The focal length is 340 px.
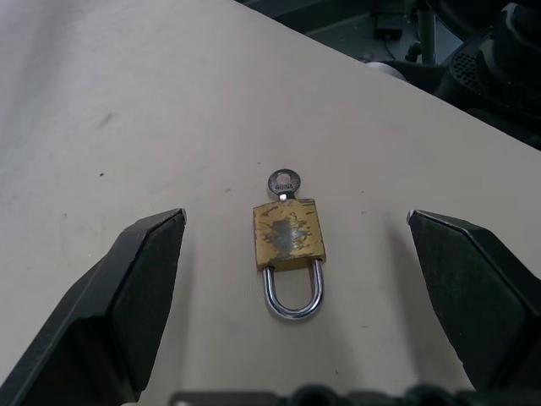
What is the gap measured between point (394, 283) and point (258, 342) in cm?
4.6

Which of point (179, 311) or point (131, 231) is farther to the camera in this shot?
point (179, 311)

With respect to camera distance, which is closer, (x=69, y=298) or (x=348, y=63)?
(x=69, y=298)

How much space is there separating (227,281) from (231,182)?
41mm

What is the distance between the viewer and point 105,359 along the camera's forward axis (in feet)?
0.200

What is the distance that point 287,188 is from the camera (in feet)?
0.408

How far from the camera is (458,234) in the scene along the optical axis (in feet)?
0.255

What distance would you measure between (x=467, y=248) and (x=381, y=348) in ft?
0.129

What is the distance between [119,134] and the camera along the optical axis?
0.159 m

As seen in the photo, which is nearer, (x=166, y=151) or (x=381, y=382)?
(x=381, y=382)

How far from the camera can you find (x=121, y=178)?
142 mm

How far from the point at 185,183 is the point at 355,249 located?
0.071 meters

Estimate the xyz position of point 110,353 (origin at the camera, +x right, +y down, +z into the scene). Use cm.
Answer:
(-3.0, 2.8, 6.1)

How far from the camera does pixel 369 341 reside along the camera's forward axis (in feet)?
0.315

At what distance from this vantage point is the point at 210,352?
99 mm

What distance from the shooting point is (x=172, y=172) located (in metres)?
0.140

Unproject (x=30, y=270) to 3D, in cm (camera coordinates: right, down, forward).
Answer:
(-8.9, 2.4, 12.2)

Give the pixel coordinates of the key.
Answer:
(284,181)
